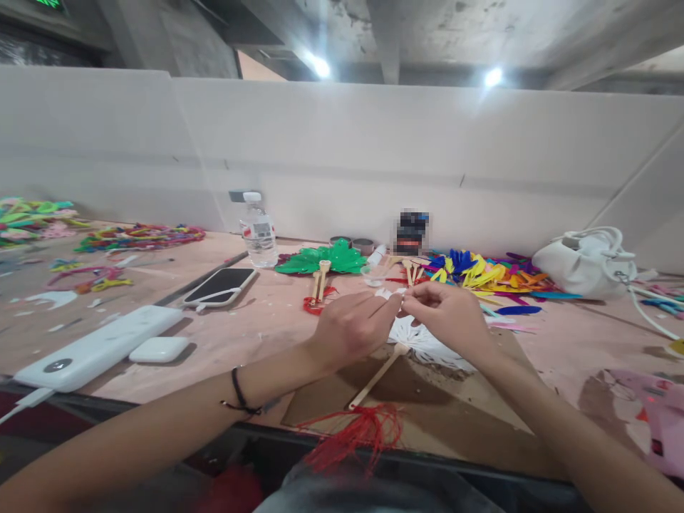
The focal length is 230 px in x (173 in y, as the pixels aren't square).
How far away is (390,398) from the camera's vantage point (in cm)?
26.2

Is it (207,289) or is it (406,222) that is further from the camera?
(406,222)

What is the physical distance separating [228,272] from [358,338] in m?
0.427

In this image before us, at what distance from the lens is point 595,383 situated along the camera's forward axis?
0.896 feet

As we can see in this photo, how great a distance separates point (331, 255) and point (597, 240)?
2.117 feet

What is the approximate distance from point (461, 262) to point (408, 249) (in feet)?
0.504

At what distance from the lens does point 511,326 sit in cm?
37.8

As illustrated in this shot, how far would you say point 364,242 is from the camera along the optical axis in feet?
2.214

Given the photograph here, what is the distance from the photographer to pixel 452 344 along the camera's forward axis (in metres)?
0.219

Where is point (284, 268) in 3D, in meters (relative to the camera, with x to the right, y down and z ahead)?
(-0.135, 0.039, 0.575)

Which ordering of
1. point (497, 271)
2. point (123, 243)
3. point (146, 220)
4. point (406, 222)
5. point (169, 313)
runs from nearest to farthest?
1. point (169, 313)
2. point (497, 271)
3. point (406, 222)
4. point (123, 243)
5. point (146, 220)

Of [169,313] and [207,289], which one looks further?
[207,289]

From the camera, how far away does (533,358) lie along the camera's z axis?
1.023ft

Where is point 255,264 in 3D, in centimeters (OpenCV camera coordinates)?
(-21.3, 2.8, 60.6)

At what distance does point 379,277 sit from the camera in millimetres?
533

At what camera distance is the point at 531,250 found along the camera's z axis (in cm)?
64.9

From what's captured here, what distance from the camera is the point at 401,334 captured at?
35.5 cm

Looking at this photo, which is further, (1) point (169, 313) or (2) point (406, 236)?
(2) point (406, 236)

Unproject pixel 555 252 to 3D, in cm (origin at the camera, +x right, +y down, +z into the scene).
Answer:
(53.6, -1.5, 50.9)

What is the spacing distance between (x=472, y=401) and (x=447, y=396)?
3.1 centimetres

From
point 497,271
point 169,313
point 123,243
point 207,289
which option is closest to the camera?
point 169,313

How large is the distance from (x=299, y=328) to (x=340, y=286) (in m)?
0.156

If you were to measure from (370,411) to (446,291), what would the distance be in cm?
19.8
